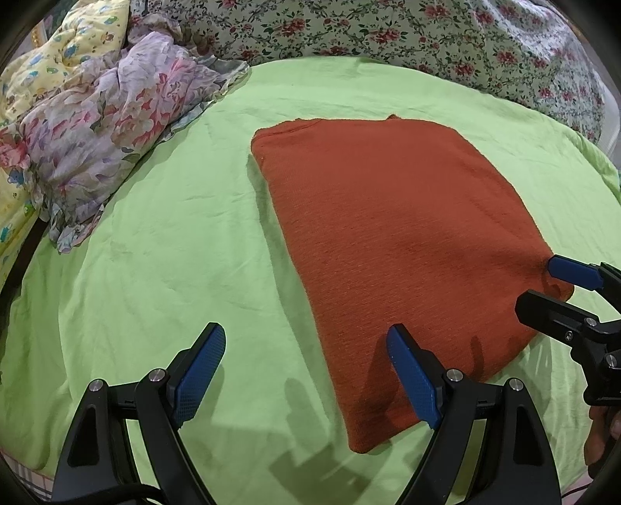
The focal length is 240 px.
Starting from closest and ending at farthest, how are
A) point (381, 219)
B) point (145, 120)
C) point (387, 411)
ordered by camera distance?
point (387, 411) < point (381, 219) < point (145, 120)

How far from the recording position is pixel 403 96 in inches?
13.38

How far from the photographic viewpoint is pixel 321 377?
162 millimetres

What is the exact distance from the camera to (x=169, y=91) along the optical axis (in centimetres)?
27.5

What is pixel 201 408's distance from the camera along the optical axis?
15.2 cm

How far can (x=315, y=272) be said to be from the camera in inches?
6.31

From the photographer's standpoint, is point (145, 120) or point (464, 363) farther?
point (145, 120)

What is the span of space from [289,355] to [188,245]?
0.15 metres

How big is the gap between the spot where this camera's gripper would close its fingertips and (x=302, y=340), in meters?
0.06

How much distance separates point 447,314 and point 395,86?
43.1 centimetres

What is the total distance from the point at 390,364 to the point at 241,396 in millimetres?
114

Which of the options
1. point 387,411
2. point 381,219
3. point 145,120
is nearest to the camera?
point 387,411

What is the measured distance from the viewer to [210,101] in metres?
0.34

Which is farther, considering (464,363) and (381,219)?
(381,219)

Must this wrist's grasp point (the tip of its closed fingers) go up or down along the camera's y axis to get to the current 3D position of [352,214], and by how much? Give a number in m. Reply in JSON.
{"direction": "up", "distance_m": 0.067}

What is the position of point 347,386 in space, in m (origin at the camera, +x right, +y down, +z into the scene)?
(0.024, 0.078, 0.129)

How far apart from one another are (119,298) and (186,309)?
0.10m

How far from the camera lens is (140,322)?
0.621ft

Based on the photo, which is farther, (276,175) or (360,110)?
(360,110)

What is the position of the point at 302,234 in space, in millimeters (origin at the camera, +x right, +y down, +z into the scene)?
(-4, -18, 175)

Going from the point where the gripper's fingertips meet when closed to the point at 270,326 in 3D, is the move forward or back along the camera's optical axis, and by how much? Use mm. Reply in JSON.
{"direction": "forward", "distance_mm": 53}

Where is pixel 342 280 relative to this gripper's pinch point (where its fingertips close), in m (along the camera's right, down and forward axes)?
(0.023, -0.021, 0.023)

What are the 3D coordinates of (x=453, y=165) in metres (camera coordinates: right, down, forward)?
(0.147, -0.093, 0.195)

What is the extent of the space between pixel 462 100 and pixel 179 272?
1.718ft

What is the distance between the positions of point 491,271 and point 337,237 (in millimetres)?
127

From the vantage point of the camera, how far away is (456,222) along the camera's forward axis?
0.17m

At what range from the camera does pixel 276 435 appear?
0.14m
